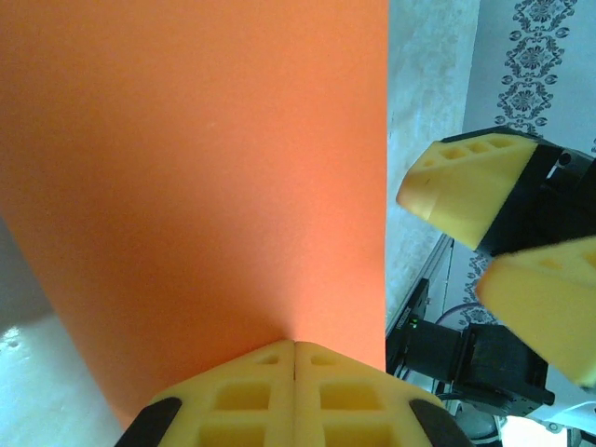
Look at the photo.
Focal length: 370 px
The z-distance from the camera to pixel [437, 296] is 65.9 centimeters.
The distance between the camera and pixel [399, 358] comes out to 43.6 centimeters.
Given pixel [454, 46] and pixel [237, 215], the farther one from the lens is pixel [454, 46].
